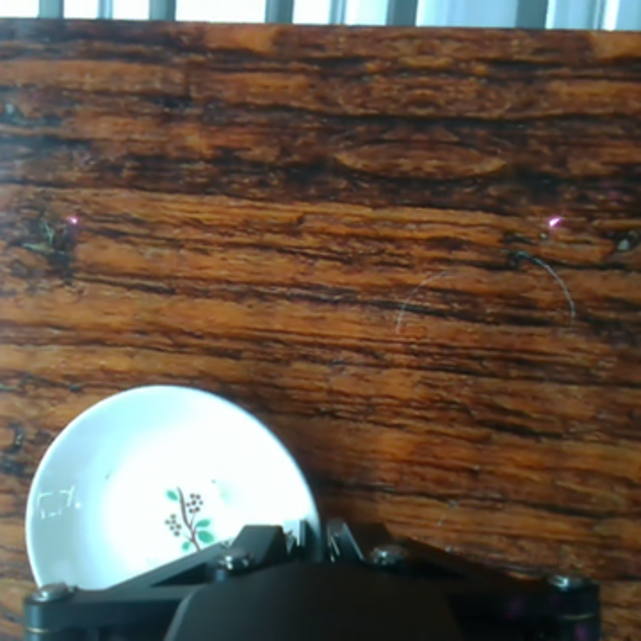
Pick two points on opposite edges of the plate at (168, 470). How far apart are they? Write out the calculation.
Physical size: about 8.7 cm
Edges: (27, 513), (282, 445)
Size in pixels = sqrt((282 - 27)^2 + (513 - 445)^2) = 264 px
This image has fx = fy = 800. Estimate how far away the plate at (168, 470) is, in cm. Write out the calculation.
Depth = focal length * physical size / size in pixels = 800 * 8.7 / 264 = 26.4 cm
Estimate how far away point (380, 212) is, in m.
0.264
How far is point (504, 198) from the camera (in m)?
0.256
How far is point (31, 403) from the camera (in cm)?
29.4
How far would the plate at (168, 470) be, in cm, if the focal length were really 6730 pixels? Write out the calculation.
Depth = focal length * physical size / size in pixels = 6730 * 8.7 / 264 = 221.8 cm
